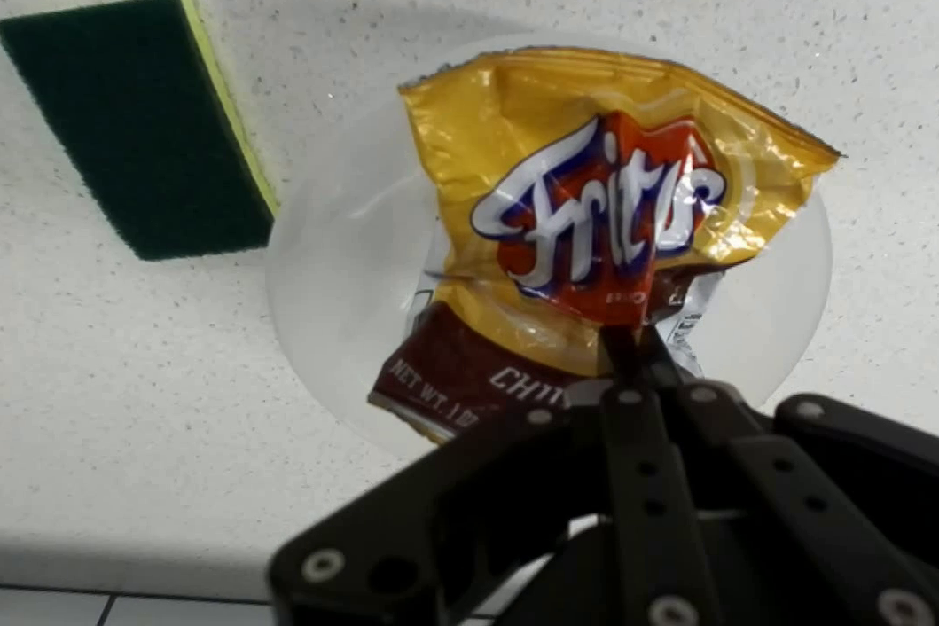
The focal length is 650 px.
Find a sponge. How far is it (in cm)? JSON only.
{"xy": [113, 61], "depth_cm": 24.4}
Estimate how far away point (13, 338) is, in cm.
35.5
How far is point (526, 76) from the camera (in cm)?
15.2
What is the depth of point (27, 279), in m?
0.330
